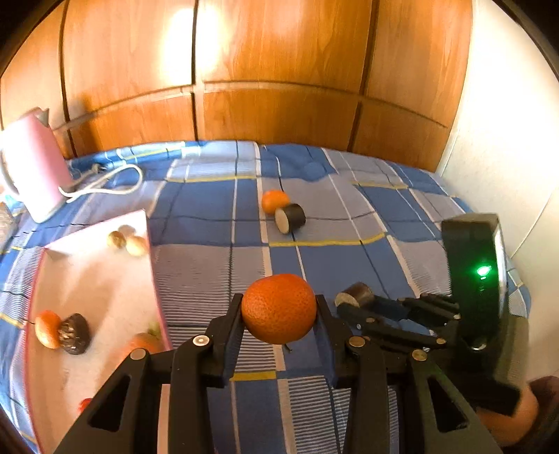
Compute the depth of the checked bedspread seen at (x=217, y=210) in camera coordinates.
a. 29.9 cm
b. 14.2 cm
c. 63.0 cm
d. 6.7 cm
a
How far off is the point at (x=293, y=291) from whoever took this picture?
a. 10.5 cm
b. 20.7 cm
a
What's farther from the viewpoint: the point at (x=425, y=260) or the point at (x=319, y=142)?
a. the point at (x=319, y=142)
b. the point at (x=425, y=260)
a
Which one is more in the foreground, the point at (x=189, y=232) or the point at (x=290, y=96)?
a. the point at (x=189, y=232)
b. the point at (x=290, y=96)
a
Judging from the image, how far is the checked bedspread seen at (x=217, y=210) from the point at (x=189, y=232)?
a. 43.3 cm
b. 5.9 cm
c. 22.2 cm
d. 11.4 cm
b
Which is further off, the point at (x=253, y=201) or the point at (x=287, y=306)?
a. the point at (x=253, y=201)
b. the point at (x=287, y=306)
a
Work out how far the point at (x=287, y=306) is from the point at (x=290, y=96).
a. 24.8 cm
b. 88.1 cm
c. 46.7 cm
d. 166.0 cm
c
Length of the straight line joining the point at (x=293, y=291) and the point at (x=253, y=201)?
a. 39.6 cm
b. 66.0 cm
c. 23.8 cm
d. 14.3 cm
c
